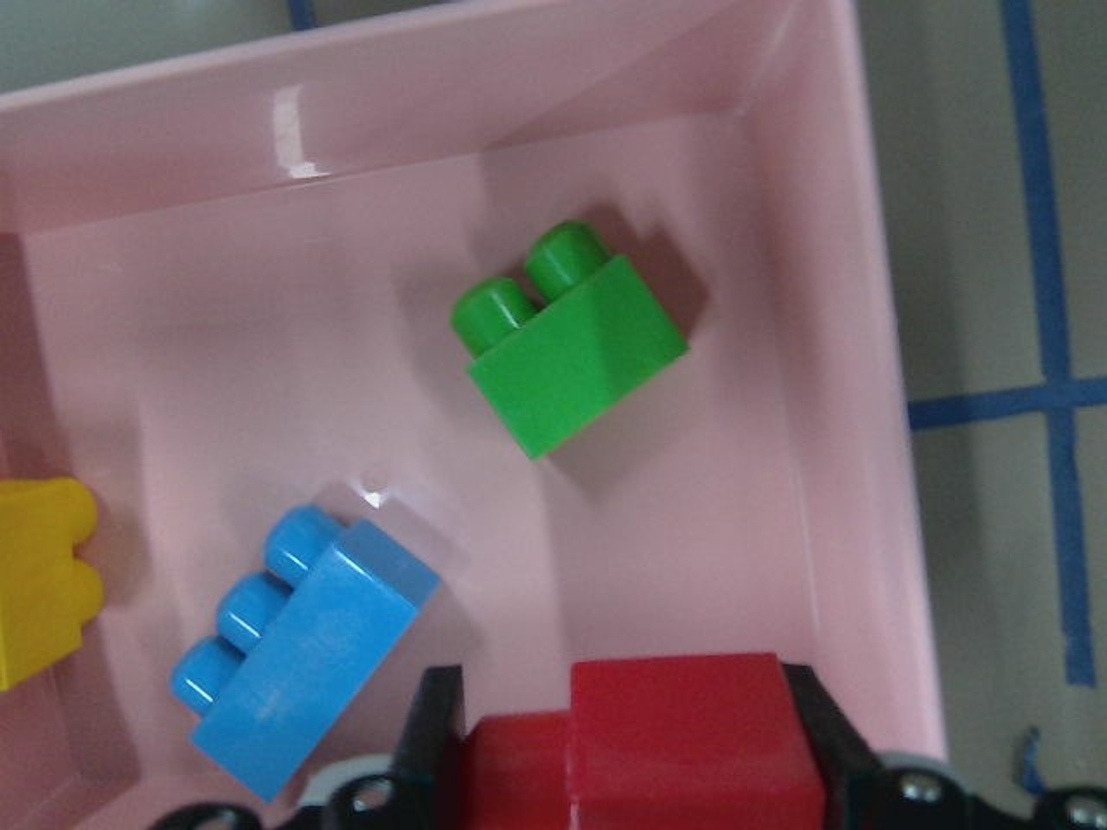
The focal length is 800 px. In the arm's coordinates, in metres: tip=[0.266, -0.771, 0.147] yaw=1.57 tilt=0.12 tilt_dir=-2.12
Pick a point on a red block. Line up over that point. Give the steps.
Red block: at (673, 737)
Where the gripper would land: (616, 704)
Error right in the picture ≈ 0.010 m
Error up in the picture ≈ 0.008 m, after correcting for the viewing angle (in raw pixels, the point is below the landing spot)
Picture right, in the arm's axes = (cos(yaw), sin(yaw)) = (cos(1.57), sin(1.57)) = (0.001, 1.000)
Picture up, in the arm's axes = (-sin(yaw), cos(yaw)) = (-1.000, 0.001)
Move = error right · picture right + error up · picture up = 0.010 · (0.001, 1.000) + 0.008 · (-1.000, 0.001) = (-0.008, 0.010) m
Target = tip + move = (0.266, -0.771) + (-0.008, 0.010) = (0.258, -0.761) m
Length of the move = √((-0.008)² + 0.010²) = 0.013 m
Lined up to begin with (within 0.02 m)? 0.013 < 0.02, so yes
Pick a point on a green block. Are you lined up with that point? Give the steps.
Green block: at (573, 355)
Where the gripper would land: (616, 704)
Error right in the picture ≈ -0.016 m
Error up in the picture ≈ 0.072 m
Picture right, in the arm's axes = (cos(yaw), sin(yaw)) = (cos(1.57), sin(1.57)) = (0.001, 1.000)
Picture up, in the arm's axes = (-sin(yaw), cos(yaw)) = (-1.000, 0.001)
Move = error right · picture right + error up · picture up = -0.016 · (0.001, 1.000) + 0.072 · (-1.000, 0.001) = (-0.072, -0.016) m
Target = tip + move = (0.266, -0.771) + (-0.072, -0.016) = (0.194, -0.787) m
Length of the move = √((-0.072)² + (-0.016)²) = 0.074 m
Lined up (within 0.02 m)? 0.074 ≥ 0.02, so no
